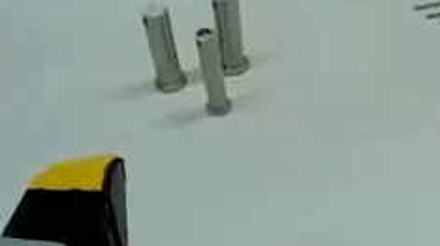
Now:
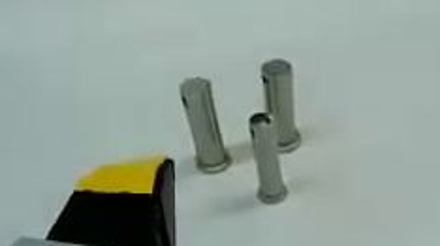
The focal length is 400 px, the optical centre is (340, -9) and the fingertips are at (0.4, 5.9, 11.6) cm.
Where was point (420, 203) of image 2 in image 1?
[353, 120]
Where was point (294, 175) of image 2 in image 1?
[240, 93]
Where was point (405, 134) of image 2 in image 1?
[344, 63]
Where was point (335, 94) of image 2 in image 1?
[285, 30]
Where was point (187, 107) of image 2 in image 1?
[147, 31]
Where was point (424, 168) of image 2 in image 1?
[359, 92]
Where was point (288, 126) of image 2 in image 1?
[237, 52]
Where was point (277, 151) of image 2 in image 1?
[222, 68]
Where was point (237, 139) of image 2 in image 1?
[193, 66]
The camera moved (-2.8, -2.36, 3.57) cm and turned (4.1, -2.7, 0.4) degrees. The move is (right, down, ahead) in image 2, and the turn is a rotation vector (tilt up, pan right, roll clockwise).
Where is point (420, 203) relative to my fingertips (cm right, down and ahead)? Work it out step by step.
Same point in image 1: (353, 120)
Lens distortion: too large to triangulate
Estimated depth ~ 21.5 cm
Right of the camera ~ 4.8 cm
Down from the camera ~ 12.9 cm
From the fingertips = (right, down, depth) - fingertips = (4.8, 12.9, 21.5) - (0.4, 5.9, 11.6) = (4.4, 7.0, 9.9) cm
Is that point where the fingertips would close? no
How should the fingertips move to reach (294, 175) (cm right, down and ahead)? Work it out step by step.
Same point in image 1: (240, 93)
Lens distortion: too large to triangulate
Estimated depth ~ 23.6 cm
Right of the camera ~ -3.0 cm
Down from the camera ~ 11.9 cm
From the fingertips = (right, down, depth) - fingertips = (-3.0, 11.9, 23.6) - (0.4, 5.9, 11.6) = (-3.4, 6.0, 12.0) cm
Is that point where the fingertips would close? no
